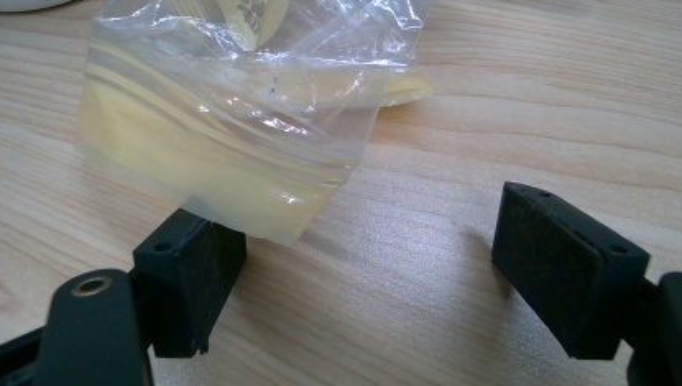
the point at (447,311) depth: 0.10 m
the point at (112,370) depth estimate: 0.05 m
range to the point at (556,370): 0.09 m
